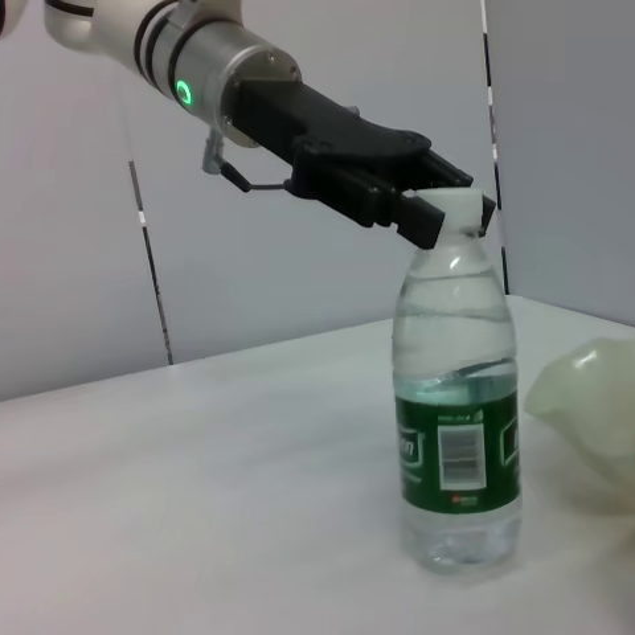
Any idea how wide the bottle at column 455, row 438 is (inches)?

2.3

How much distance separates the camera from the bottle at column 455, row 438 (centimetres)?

37.3

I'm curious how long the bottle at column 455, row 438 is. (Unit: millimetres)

185

